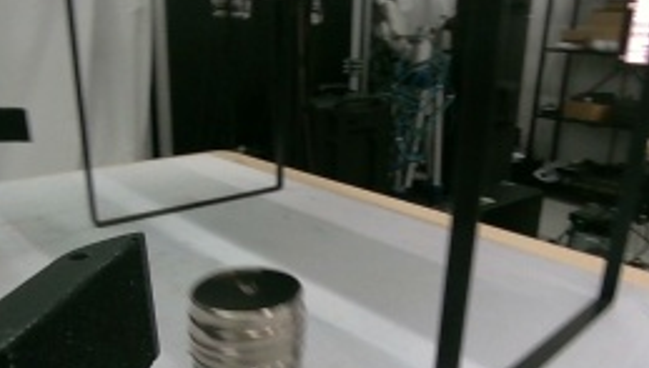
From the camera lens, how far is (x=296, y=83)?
1782mm

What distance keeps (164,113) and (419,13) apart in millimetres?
1449

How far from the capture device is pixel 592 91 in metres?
3.088

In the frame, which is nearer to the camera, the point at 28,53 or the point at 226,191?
the point at 226,191

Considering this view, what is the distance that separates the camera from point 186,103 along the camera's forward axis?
214.9 cm

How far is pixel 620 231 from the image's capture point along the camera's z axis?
345 millimetres

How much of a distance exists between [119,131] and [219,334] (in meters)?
1.901

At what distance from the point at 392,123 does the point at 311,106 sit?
16.62 inches

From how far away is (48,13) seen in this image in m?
1.777

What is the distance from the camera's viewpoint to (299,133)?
1.930 m

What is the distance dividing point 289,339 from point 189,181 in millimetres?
472

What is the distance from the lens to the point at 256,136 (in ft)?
7.796

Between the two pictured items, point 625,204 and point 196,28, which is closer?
point 625,204

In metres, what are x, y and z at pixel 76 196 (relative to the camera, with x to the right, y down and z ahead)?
(-0.247, 0.013, 0.566)

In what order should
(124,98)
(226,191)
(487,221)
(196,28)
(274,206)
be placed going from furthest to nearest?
(196,28) → (124,98) → (487,221) → (226,191) → (274,206)

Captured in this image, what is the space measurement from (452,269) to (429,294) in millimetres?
173

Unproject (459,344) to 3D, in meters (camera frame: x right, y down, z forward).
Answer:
(0.054, 0.064, 0.209)

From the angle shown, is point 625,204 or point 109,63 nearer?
point 625,204

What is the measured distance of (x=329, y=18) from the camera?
2573mm

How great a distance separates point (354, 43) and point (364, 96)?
597mm

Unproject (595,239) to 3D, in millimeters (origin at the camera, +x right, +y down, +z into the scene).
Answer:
(795, 161, 1532)

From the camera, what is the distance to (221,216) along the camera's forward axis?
1.708 feet

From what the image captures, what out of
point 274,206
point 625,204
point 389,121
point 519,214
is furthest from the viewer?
point 389,121
